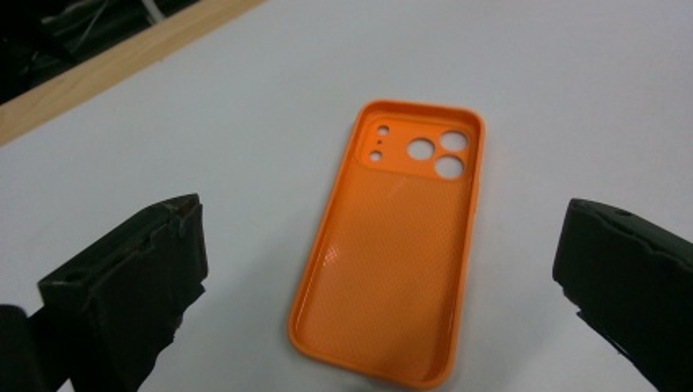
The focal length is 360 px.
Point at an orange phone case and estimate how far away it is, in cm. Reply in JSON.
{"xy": [373, 319], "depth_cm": 16.7}
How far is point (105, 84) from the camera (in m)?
0.32
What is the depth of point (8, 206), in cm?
23.5
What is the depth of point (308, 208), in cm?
20.5
